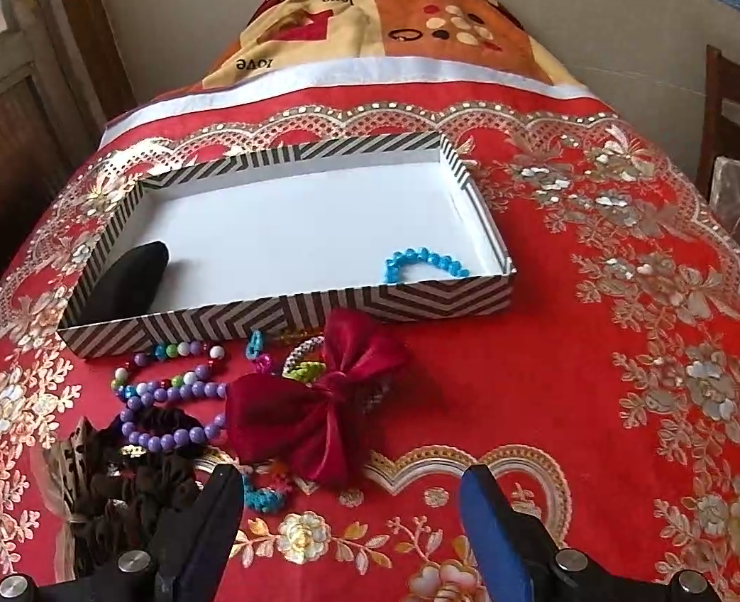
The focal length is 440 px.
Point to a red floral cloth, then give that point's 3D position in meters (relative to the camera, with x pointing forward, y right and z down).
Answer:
(589, 357), at (0.262, 0.146, 0.033)

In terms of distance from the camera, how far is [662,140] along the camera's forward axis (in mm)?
841

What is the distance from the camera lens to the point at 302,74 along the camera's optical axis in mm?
521

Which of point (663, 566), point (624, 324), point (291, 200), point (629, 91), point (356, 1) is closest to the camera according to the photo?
point (663, 566)

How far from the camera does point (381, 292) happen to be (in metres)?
0.267

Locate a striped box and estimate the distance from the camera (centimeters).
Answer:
(313, 314), 27.7 centimeters

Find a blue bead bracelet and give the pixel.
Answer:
(423, 265)

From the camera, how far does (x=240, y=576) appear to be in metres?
0.181

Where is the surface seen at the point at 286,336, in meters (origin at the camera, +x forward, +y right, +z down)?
(0.283, -0.054, 0.023)

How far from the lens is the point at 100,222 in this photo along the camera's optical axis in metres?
0.447

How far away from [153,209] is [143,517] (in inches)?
13.67

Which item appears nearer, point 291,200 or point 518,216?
point 518,216

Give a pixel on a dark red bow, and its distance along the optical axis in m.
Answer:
[323,410], 0.223 m

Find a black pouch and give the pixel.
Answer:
[132, 282]

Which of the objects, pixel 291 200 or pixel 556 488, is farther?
pixel 291 200

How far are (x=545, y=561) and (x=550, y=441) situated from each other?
171mm

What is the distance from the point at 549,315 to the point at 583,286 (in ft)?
0.155

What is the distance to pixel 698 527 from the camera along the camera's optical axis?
0.173 metres

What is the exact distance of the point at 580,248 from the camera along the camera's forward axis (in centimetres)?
34.2

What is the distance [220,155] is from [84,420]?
1.159 ft

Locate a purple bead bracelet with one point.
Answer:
[171, 417]

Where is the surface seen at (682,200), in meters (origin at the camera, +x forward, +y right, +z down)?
(0.390, 0.347, -0.125)

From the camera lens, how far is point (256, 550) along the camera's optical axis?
0.629 feet
